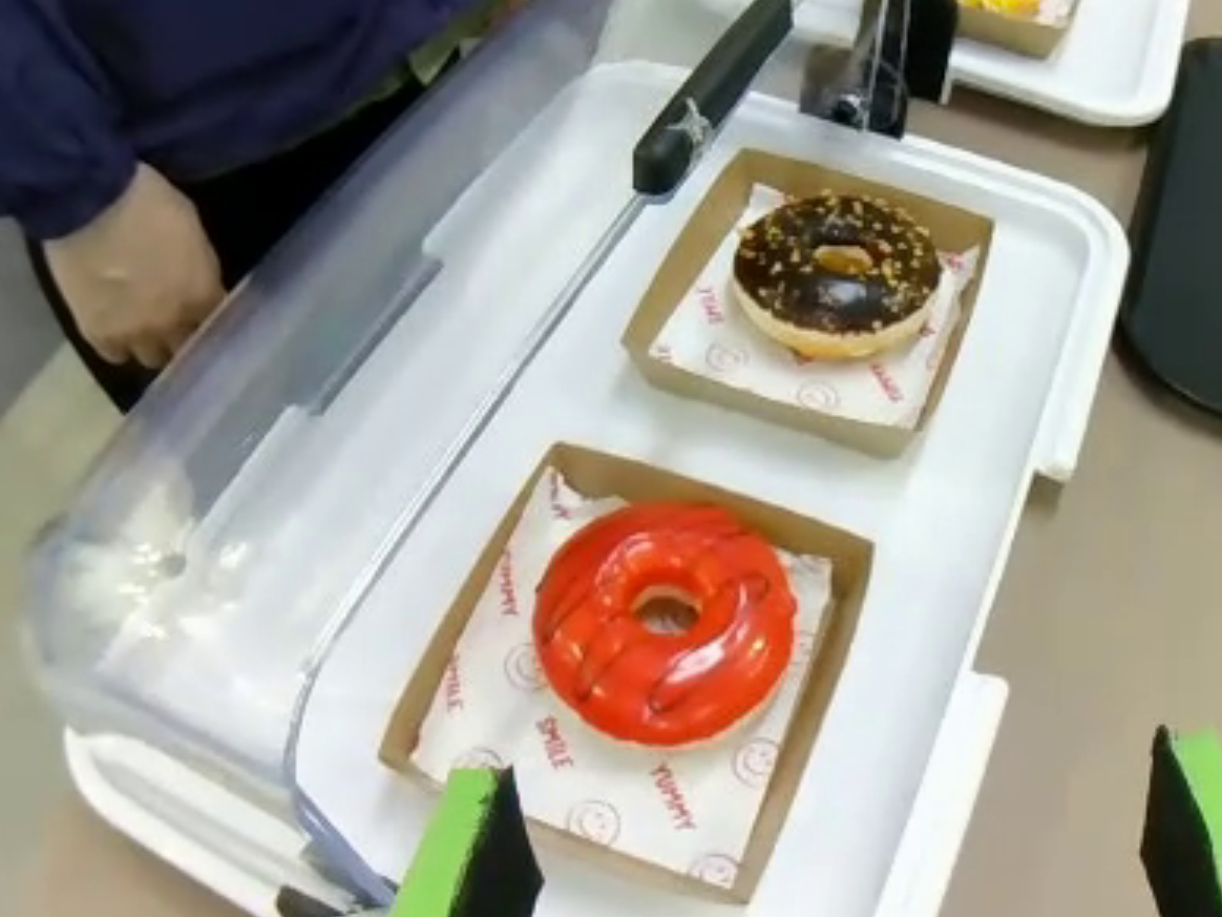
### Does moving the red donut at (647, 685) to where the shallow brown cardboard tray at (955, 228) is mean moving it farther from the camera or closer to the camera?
Farther

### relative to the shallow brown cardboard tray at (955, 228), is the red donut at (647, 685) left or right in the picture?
Left

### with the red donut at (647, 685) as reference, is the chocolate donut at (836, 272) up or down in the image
Up

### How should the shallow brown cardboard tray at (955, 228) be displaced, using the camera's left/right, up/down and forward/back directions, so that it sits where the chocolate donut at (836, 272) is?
Left: 6.1 centimetres / down: 2.9 centimetres / back: 4.7 centimetres

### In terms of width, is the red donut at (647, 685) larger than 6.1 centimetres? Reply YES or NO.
YES

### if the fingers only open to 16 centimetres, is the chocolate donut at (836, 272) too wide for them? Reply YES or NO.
NO

